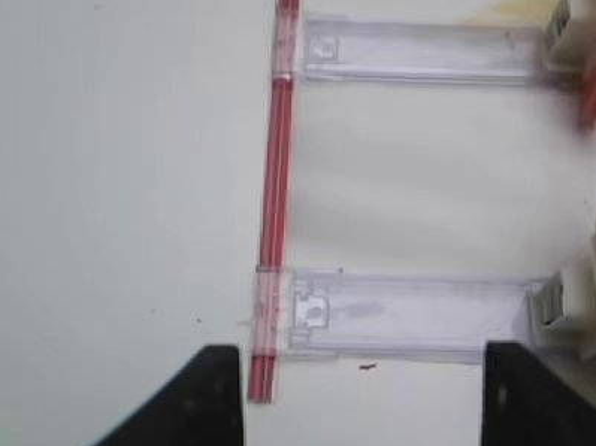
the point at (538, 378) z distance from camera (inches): 3.9
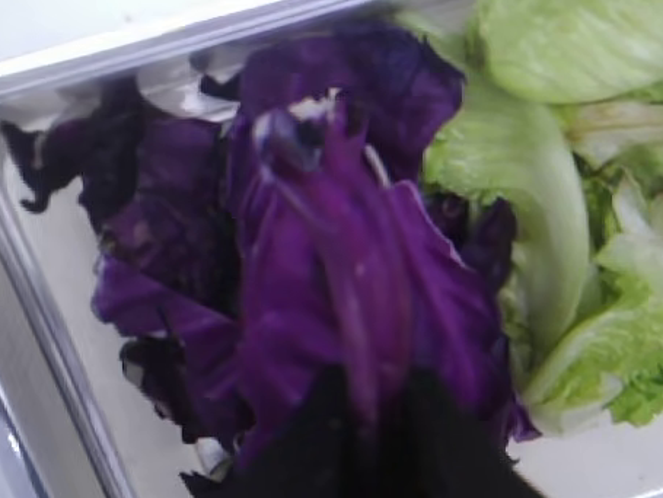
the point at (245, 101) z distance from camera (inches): 6.3
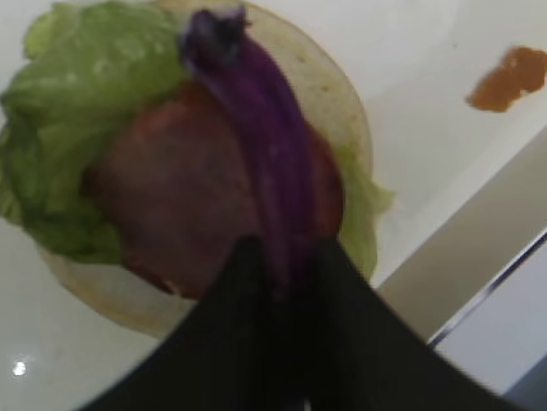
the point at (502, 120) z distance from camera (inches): 7.5
